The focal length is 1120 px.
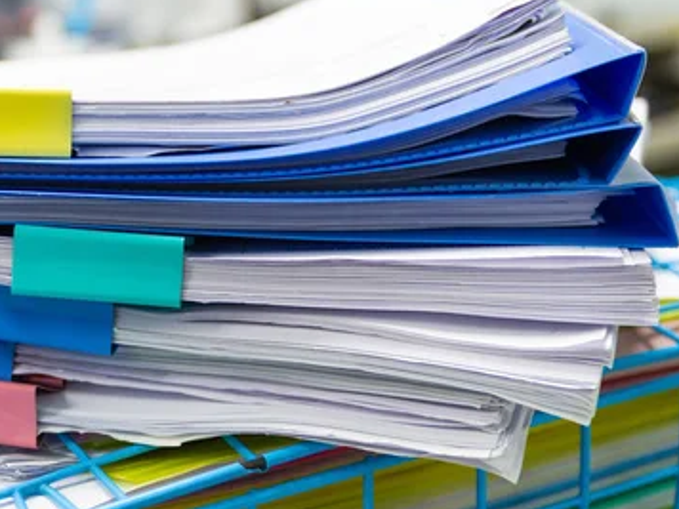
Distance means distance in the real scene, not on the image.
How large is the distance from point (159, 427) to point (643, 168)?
249mm

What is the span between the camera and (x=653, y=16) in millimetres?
2441

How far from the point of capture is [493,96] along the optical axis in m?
0.47

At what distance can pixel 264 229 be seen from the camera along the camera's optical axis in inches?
19.1

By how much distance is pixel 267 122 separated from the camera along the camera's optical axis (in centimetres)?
48

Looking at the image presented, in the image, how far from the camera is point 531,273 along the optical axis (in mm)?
471

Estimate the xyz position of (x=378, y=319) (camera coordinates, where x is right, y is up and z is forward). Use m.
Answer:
(0.02, -0.03, 0.48)

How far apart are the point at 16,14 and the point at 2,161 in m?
1.66

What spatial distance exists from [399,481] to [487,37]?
21 centimetres

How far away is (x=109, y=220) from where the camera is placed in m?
0.48

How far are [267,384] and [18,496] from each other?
0.37 feet

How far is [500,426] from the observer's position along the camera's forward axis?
0.47 metres

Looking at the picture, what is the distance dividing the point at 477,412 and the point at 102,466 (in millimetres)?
160

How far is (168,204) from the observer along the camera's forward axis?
478 millimetres

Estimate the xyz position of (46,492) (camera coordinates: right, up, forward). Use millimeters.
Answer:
(-120, -98, 454)

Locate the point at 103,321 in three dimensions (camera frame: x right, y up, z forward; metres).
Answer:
(-0.10, -0.03, 0.49)

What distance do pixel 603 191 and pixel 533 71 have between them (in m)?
0.06

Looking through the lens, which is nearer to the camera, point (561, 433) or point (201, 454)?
point (201, 454)

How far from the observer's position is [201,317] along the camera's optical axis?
0.48 metres

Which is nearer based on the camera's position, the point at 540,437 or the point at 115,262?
the point at 115,262
